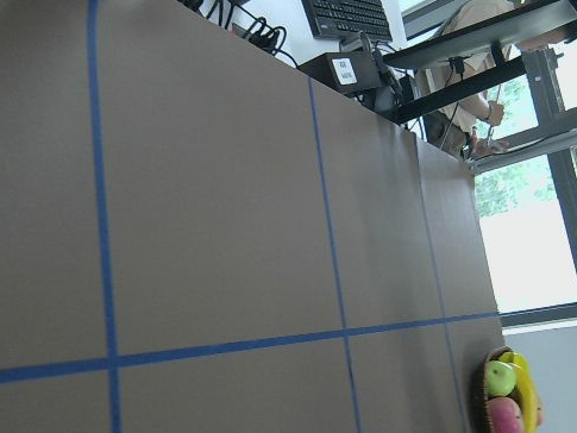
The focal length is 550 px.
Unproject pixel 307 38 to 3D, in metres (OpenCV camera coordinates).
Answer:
(0.038, -0.359, 1.126)

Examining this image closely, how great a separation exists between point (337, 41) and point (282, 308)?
772mm

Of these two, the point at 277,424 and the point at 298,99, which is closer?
the point at 277,424

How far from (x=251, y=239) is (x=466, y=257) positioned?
2.642 ft

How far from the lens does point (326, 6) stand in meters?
1.211

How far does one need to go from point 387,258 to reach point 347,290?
0.541 feet

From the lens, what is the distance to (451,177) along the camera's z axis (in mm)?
1354

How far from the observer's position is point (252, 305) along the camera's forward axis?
2.045 feet

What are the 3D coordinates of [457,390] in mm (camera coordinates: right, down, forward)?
(326, 337, 1062)

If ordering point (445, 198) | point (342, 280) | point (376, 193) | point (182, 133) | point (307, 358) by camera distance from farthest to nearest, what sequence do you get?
point (445, 198) → point (376, 193) → point (342, 280) → point (307, 358) → point (182, 133)

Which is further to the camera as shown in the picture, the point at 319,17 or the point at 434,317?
the point at 319,17

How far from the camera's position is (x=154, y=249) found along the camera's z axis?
52.5 cm

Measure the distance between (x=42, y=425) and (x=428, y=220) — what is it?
90.4 centimetres

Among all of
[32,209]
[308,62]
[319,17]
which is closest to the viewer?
[32,209]

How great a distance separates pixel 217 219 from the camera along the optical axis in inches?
24.01

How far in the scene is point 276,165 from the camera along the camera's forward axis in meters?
0.734

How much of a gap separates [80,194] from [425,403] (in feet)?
2.310

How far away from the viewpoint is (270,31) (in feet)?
2.923

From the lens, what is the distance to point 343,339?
76.6cm

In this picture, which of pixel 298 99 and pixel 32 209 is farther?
pixel 298 99

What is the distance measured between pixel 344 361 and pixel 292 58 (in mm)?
546

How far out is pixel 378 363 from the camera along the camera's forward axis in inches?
32.82

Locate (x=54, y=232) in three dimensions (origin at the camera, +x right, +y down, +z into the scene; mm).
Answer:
(-189, 13, 444)
